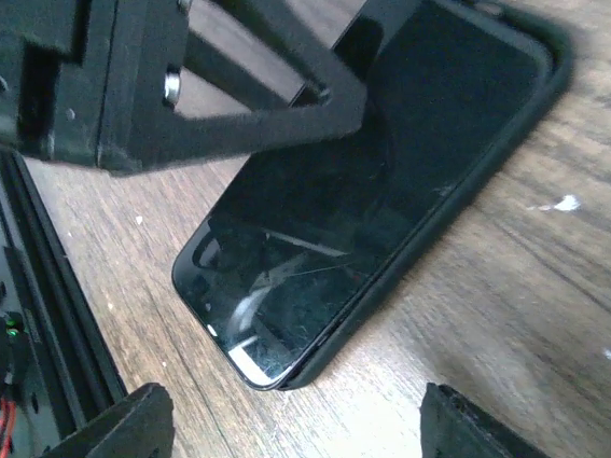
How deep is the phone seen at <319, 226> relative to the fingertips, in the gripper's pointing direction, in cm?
7.0

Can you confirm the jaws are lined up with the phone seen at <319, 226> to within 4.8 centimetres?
Yes.

